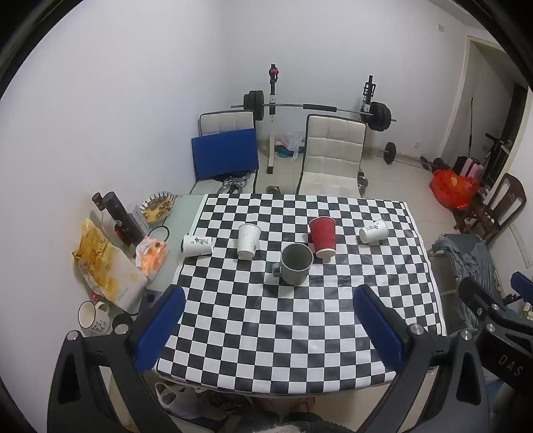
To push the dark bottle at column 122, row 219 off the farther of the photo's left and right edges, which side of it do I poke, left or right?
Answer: left
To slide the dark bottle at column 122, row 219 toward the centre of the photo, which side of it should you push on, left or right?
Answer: left
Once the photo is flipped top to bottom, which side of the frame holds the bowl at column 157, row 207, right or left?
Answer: left
